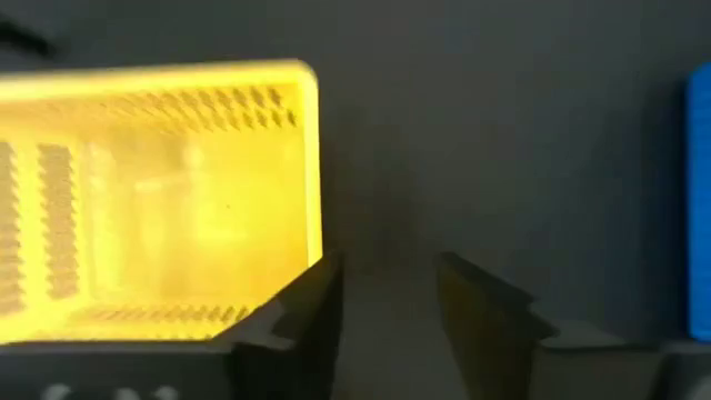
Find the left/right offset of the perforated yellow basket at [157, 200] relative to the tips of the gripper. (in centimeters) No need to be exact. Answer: 12 to the left
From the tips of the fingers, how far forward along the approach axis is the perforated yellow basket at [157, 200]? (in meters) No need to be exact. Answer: 0.08
